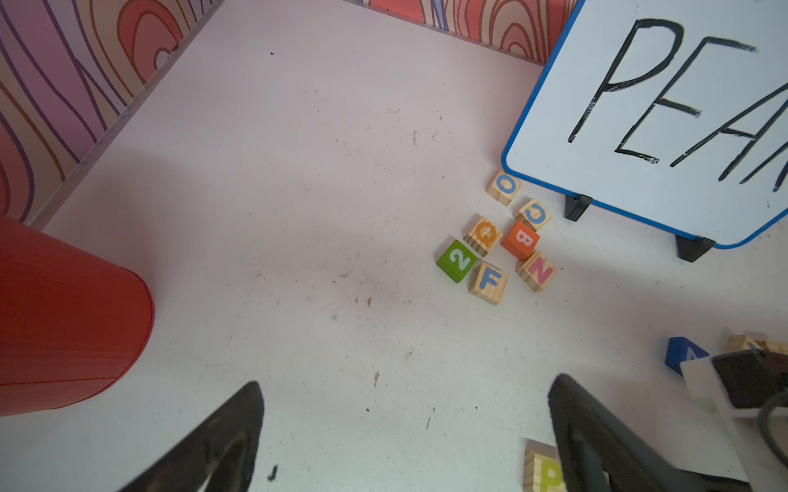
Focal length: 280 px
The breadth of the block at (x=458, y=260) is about 3.0 centimeters.
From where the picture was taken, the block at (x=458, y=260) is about 28.1 centimeters away.
